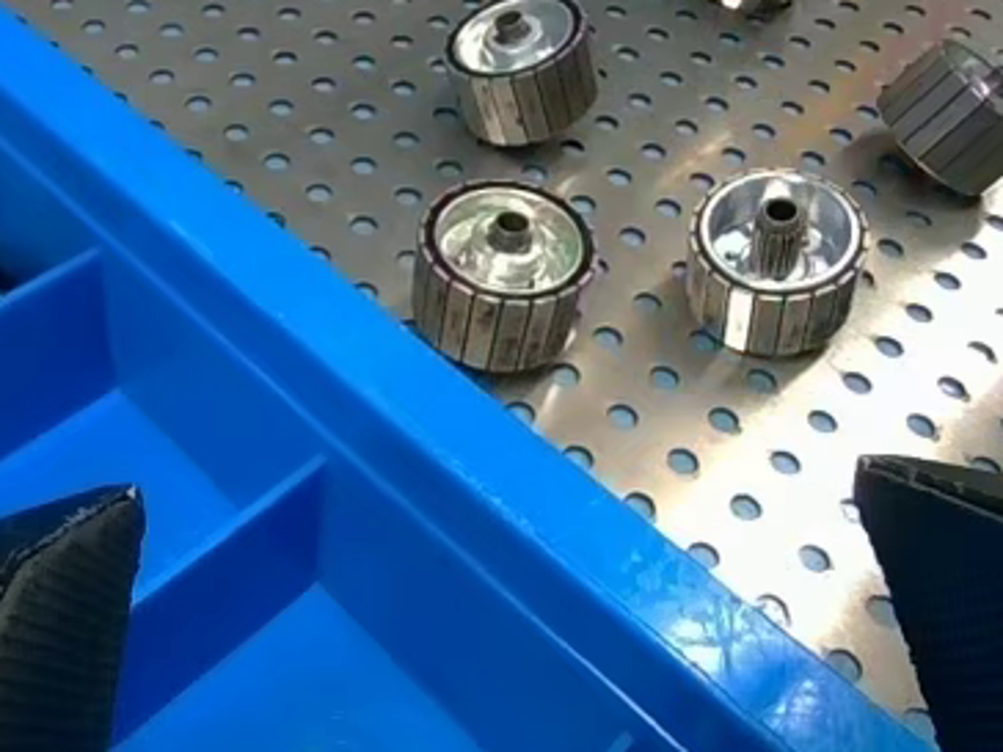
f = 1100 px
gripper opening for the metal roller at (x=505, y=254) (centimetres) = 3.4
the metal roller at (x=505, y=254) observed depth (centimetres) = 22.8
